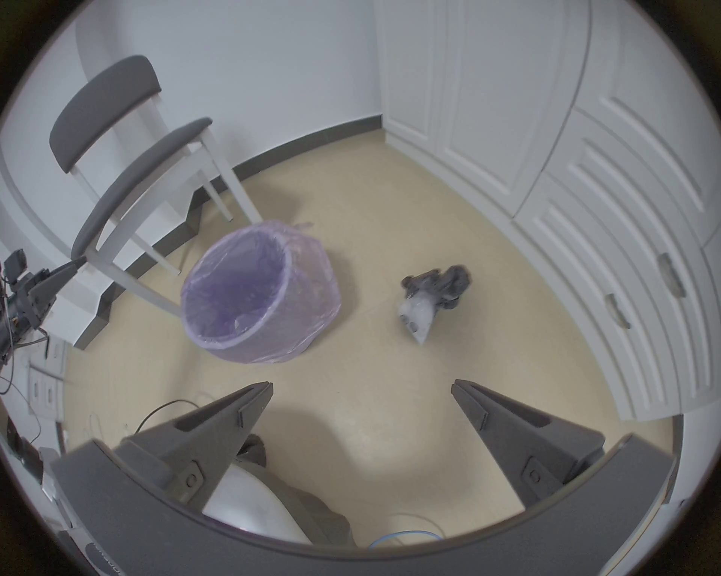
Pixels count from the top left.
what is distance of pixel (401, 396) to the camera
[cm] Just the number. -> 39.4
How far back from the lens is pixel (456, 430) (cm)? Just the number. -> 34.3
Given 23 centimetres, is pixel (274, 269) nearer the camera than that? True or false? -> false
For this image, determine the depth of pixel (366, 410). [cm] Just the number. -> 38.7
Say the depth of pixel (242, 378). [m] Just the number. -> 0.437
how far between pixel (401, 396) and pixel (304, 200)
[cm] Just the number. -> 75.6
